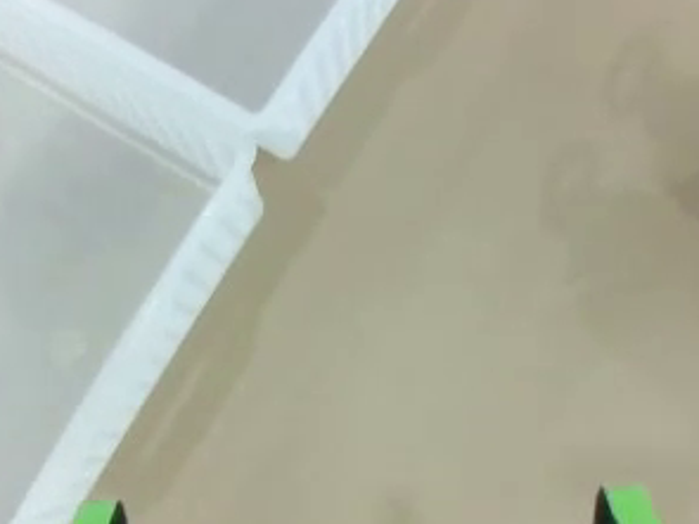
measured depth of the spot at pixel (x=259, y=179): 369 millimeters
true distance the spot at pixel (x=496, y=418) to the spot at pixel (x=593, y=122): 132 millimeters
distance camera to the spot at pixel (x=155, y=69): 304 millimeters
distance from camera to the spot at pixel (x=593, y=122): 357 millimeters
